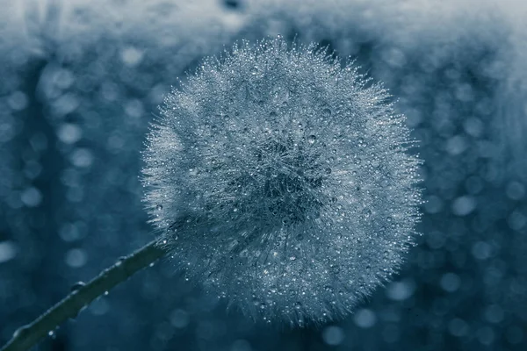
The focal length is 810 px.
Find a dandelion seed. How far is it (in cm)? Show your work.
Location: (283, 182)
Edge pixels: (198, 72), (367, 293)
Span in pixels = √((367 - 198)² + (293 - 72)²) = 278 px
Actual span ≈ 4.3 cm
Distance from the camera = focal length × actual span / span in pixels = 810 × 4.3 / 278 = 12.5 cm
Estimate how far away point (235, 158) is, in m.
0.124
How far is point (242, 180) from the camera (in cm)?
12.4
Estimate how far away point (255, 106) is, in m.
0.125
